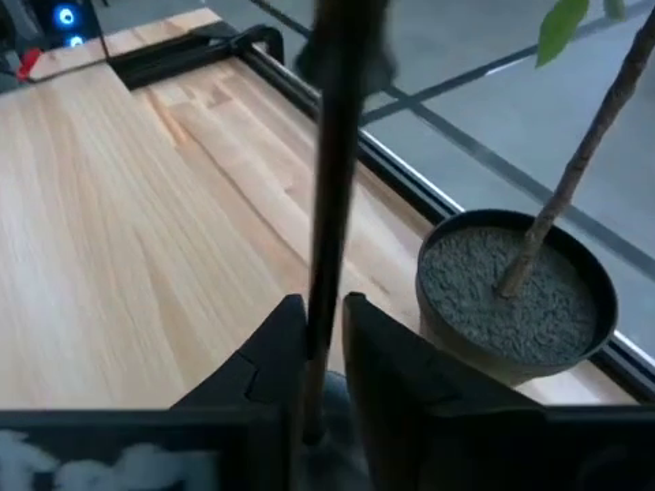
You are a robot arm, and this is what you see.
Q: what is distance of pixel <426, 228> to the camera
A: 447 mm
Q: nearer the camera? pixel <464, 333> or pixel <206, 291>
A: pixel <206, 291>
Q: what is distance between pixel <426, 228> and pixel <206, 291>
A: 278 mm
Q: Could you figure out which of pixel <92, 108> and pixel <381, 242> is farther away?
A: pixel <381, 242>
Q: I wonder if pixel <146, 246> is further away from the camera than pixel <618, 244>.
A: no
